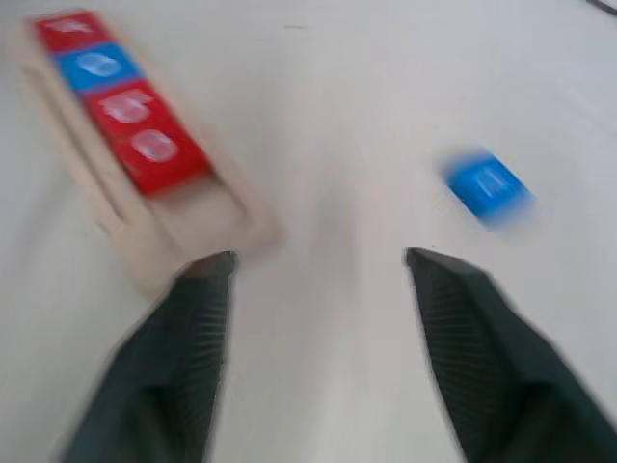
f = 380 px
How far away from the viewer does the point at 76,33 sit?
Around 18.7 cm.
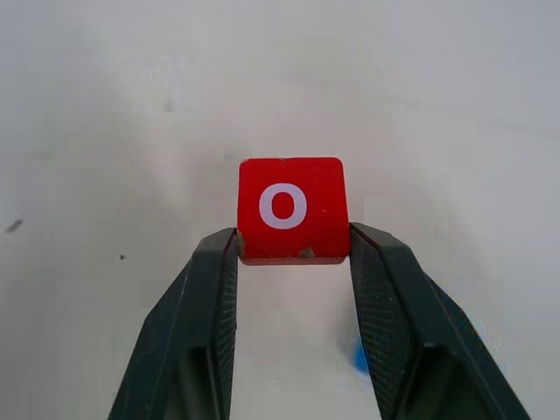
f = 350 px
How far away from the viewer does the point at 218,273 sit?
Around 7.1 cm.
